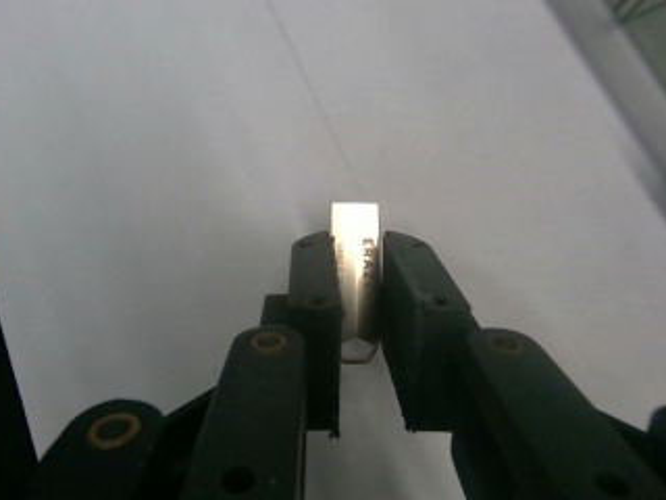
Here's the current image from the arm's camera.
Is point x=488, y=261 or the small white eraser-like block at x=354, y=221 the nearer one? the small white eraser-like block at x=354, y=221
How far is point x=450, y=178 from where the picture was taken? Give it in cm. approximately 12.9 cm
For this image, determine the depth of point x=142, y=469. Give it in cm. approximately 5.0 cm
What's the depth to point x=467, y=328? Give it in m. approximately 0.074 m
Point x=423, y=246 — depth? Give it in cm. approximately 9.5 cm
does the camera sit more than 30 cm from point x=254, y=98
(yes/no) no
